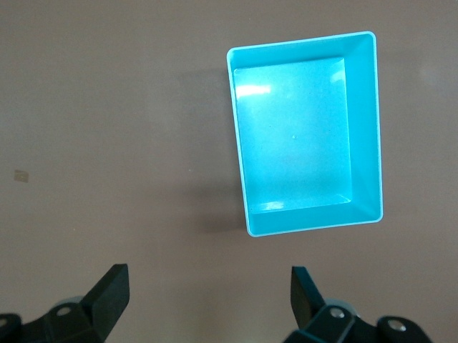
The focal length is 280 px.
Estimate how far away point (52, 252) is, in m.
0.59
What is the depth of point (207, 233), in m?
0.59
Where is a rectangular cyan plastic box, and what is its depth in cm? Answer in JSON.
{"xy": [304, 94], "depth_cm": 54.3}
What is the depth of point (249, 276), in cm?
59.9
